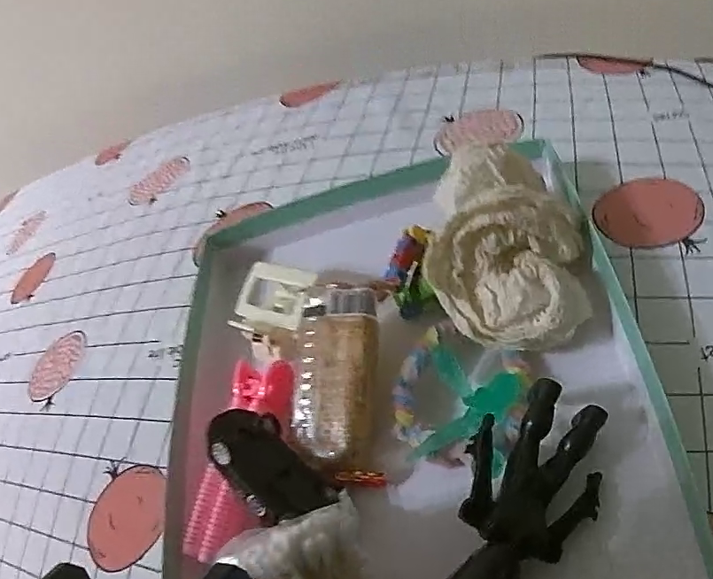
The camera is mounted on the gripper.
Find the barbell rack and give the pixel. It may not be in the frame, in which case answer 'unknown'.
unknown
